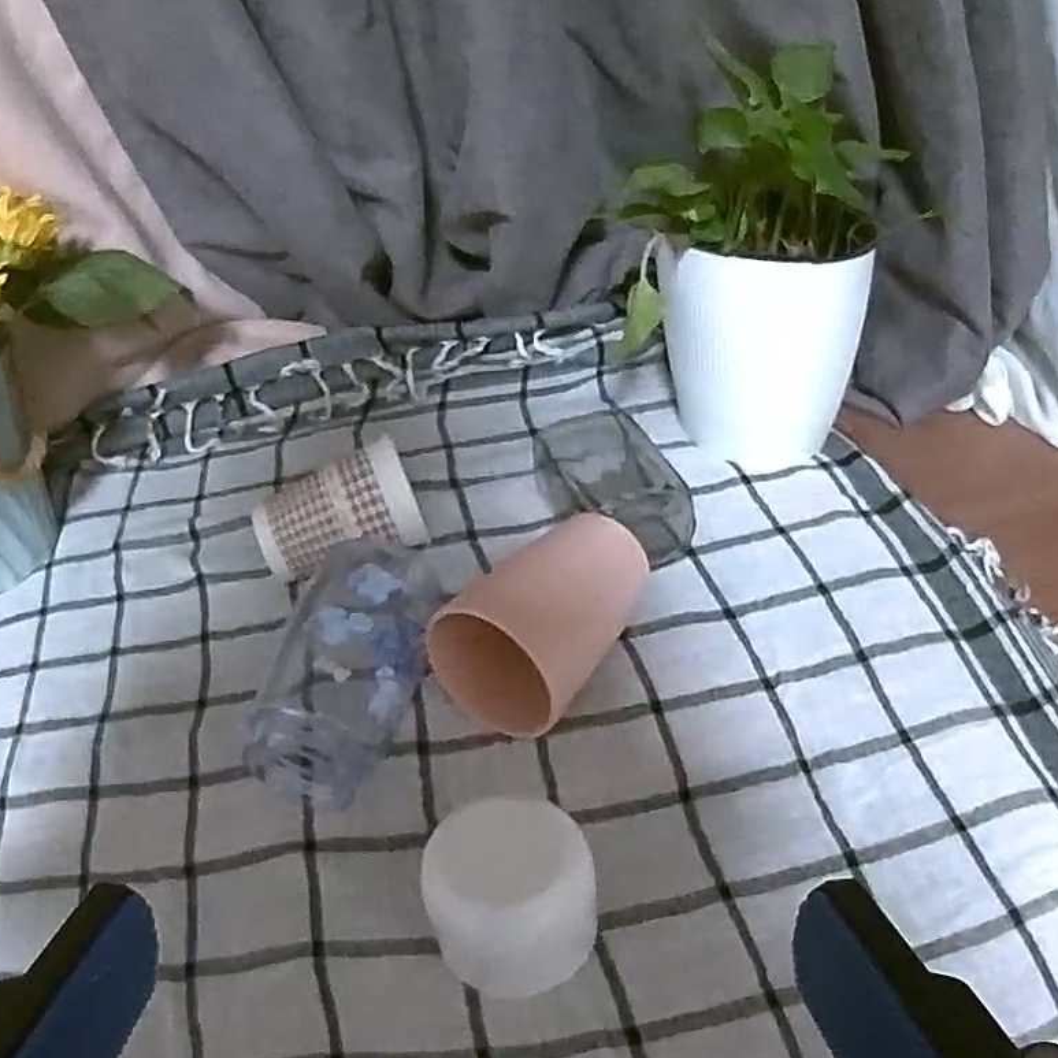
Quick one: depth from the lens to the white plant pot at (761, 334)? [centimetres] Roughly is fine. ~45 cm
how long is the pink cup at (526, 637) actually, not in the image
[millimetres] ~121 mm
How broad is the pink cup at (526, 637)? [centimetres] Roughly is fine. ~7 cm
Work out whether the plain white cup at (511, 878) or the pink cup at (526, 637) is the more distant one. the pink cup
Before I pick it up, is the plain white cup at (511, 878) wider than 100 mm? no
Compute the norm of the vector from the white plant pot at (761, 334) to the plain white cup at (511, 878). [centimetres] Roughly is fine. ~35 cm
